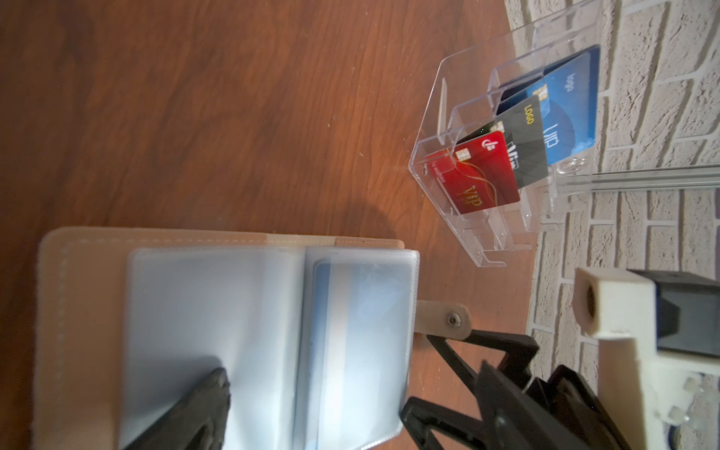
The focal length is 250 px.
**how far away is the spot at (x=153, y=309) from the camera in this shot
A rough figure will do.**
Estimated at 8 cm.

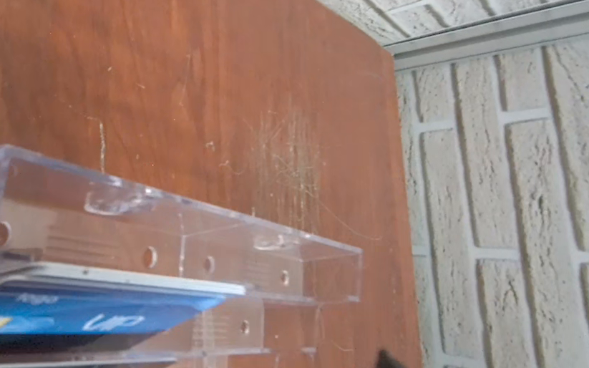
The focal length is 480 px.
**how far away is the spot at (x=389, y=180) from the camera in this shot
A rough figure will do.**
Estimated at 64 cm.

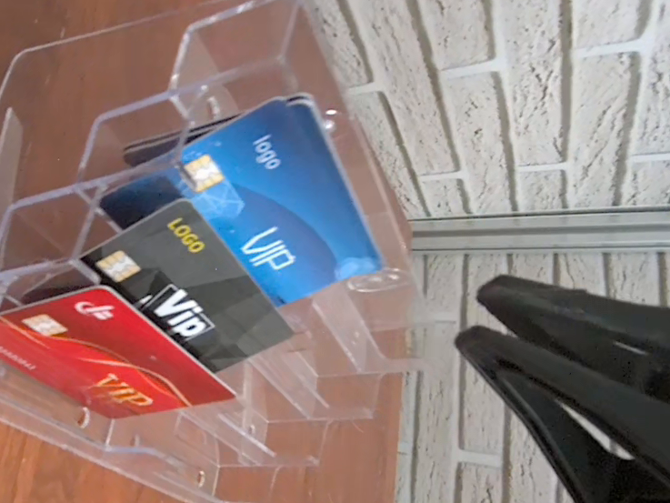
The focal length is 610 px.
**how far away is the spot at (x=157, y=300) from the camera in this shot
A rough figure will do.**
Estimated at 17 cm.

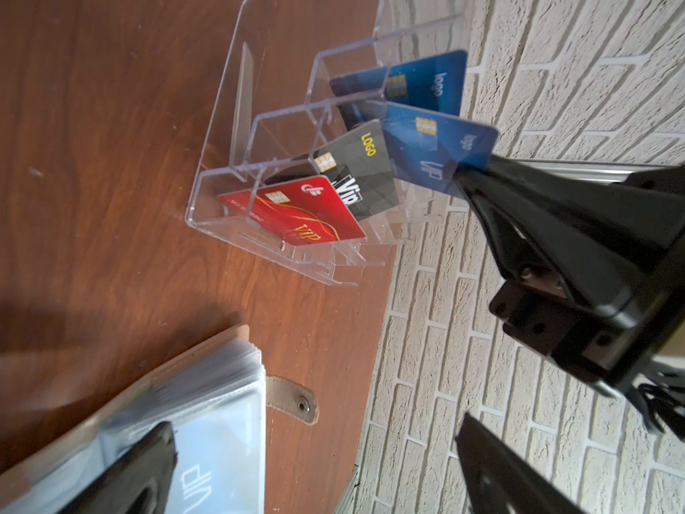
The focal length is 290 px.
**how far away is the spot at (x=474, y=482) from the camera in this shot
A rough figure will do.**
Estimated at 9 cm.

